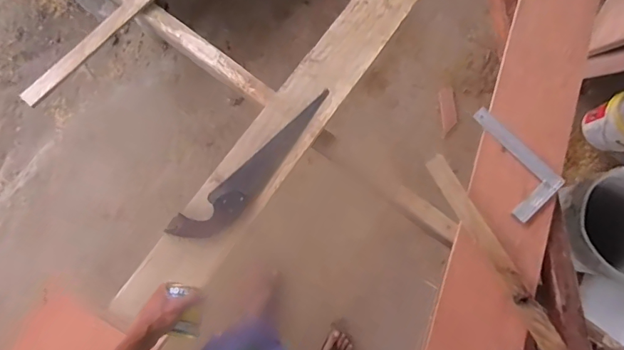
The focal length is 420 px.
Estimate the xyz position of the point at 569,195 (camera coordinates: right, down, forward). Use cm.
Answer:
(73.4, 5.5, 125.7)

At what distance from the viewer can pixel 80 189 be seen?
1.51 m

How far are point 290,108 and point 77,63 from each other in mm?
553

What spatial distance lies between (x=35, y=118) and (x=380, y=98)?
130.0 centimetres

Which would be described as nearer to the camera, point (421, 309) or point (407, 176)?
point (421, 309)

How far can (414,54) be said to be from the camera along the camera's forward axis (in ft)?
5.38

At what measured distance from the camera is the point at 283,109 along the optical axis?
1032 mm

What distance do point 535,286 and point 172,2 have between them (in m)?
1.43

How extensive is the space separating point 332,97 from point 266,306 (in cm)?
78.7

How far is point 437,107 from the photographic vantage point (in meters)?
1.61

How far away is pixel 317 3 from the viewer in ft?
5.43

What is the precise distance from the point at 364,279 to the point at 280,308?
0.30 metres

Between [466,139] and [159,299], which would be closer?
[159,299]

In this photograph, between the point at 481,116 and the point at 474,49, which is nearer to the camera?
the point at 481,116

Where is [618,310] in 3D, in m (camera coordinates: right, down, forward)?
(0.896, 0.391, 1.325)

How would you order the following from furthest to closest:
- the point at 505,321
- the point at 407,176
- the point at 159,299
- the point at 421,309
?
the point at 407,176
the point at 421,309
the point at 505,321
the point at 159,299

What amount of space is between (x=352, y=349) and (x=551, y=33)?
107.7 centimetres

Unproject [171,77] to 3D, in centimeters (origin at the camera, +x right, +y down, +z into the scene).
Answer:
(-54.0, -37.4, 157.7)

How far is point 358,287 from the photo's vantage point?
1472mm

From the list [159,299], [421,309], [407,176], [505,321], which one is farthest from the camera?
[407,176]

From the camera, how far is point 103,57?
1579mm

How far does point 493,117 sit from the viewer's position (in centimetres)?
106.3

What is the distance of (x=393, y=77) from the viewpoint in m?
1.62
